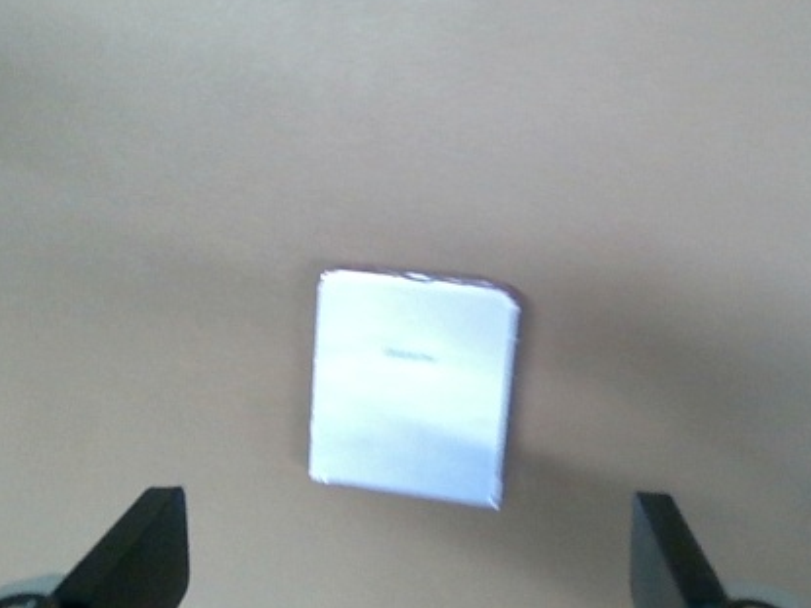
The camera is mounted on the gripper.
Robot, is the phone under 50 mm from your finger tips? (Y/N) Answer: N
